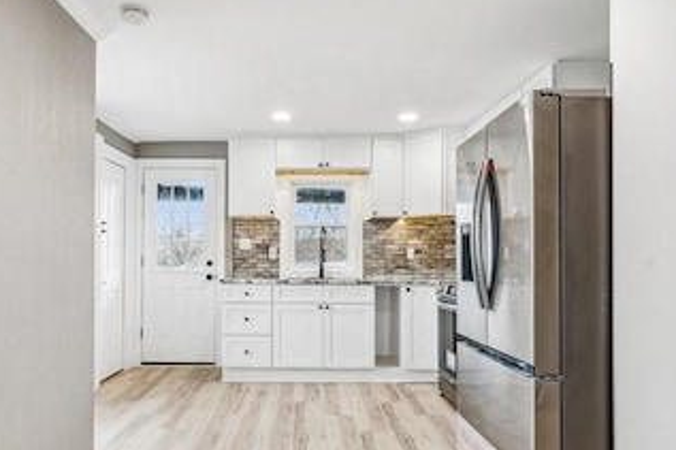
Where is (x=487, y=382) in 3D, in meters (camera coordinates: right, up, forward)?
(0.68, -0.75, 2.60)

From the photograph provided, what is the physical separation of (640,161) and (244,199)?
382cm

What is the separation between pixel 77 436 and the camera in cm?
241

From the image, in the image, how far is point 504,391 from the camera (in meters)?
2.39

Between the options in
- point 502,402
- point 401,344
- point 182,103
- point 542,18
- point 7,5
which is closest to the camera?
point 7,5

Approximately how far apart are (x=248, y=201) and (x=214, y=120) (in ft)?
3.05

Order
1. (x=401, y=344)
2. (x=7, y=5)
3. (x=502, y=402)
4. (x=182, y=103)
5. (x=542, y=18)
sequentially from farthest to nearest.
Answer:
1. (x=401, y=344)
2. (x=182, y=103)
3. (x=542, y=18)
4. (x=502, y=402)
5. (x=7, y=5)

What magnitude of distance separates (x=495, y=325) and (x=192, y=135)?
150 inches

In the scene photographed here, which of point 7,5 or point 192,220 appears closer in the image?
point 7,5

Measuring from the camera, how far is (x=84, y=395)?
2500 millimetres

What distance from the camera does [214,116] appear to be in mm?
4629

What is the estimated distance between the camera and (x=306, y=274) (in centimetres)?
551

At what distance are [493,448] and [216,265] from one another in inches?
145

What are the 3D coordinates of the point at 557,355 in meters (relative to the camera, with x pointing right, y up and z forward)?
(0.83, -0.51, 2.15)

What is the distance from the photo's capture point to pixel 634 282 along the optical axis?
2143 millimetres

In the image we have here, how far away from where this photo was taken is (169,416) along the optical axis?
3704 mm

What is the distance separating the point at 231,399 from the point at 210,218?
2.06 m

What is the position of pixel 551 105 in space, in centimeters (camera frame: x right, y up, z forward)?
(80, 45, 221)

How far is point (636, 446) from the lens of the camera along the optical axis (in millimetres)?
2089

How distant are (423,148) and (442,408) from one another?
2.43 m

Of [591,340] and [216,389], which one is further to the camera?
[216,389]

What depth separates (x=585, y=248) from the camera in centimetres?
218

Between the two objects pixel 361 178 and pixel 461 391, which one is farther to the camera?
pixel 361 178
